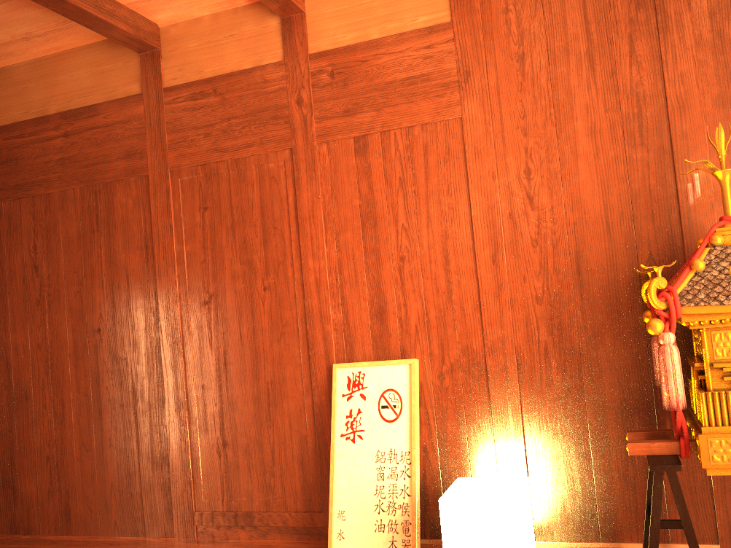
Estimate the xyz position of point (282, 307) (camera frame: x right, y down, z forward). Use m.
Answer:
(-0.38, 0.15, 3.03)

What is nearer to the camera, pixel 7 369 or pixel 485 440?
pixel 485 440

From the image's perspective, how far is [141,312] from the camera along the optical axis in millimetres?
3319

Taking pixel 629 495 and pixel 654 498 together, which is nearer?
pixel 654 498

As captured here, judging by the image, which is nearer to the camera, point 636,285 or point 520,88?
point 636,285

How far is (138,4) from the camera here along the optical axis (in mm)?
3095

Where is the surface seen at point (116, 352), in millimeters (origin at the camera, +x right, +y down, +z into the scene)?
(-1254, 397, 3367)

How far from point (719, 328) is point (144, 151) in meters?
2.72

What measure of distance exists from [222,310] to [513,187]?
149cm

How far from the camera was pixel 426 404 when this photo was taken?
2.75m

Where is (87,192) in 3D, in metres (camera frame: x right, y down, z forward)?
(-1.44, -0.43, 3.46)

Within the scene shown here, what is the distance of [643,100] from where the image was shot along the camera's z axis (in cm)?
245

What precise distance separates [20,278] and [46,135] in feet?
2.54

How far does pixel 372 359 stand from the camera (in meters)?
2.85

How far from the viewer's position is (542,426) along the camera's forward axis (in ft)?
8.41

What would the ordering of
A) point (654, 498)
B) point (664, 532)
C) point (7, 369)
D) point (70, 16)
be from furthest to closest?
point (7, 369) → point (70, 16) → point (664, 532) → point (654, 498)

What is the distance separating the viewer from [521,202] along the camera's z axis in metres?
2.62

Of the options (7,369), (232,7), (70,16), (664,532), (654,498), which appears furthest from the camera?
(7,369)

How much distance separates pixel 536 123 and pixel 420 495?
1.64 metres

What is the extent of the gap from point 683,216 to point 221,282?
207 centimetres

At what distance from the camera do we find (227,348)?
313cm

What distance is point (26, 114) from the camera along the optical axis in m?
3.63

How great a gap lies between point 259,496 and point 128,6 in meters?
2.37
